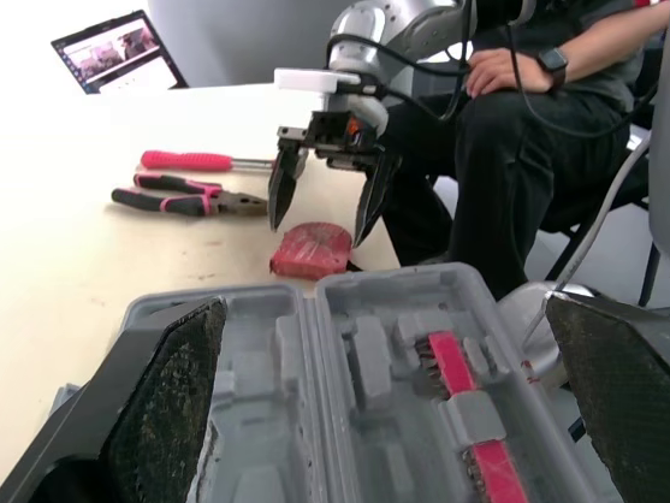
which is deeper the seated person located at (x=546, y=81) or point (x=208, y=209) The seated person located at (x=546, y=81).
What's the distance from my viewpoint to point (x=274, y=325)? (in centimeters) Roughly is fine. Approx. 30 centimeters.
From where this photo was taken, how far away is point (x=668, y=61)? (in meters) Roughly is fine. Approx. 0.25 meters.
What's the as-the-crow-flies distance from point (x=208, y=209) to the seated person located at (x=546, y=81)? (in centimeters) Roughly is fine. Approx. 70 centimeters.
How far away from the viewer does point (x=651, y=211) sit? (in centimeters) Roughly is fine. Approx. 29 centimeters.
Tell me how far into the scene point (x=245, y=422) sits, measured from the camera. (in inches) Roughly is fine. Approx. 10 inches.
